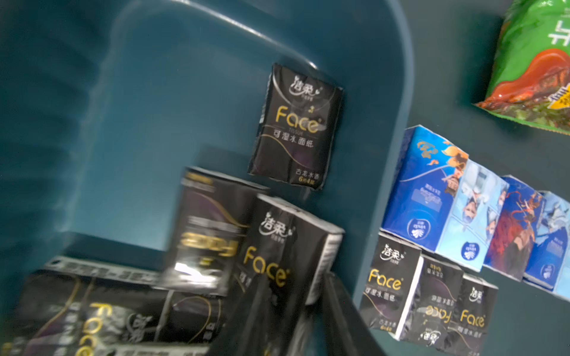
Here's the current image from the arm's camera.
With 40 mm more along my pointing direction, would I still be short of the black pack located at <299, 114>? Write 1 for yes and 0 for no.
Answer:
1
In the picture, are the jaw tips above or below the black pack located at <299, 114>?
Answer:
below
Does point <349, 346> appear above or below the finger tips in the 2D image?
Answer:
below
